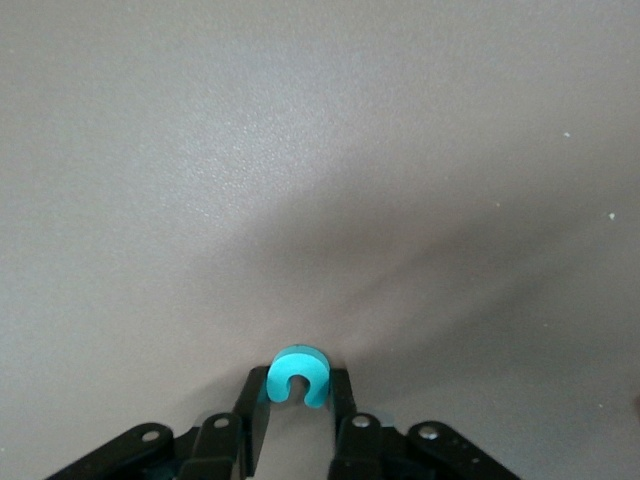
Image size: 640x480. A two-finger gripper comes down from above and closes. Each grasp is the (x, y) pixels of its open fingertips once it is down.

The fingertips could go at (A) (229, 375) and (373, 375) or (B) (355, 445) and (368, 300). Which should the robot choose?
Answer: A

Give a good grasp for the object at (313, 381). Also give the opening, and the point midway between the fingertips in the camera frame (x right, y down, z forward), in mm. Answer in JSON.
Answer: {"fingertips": [[245, 371], [356, 376]], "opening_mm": 45, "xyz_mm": [-9, 52, 154]}

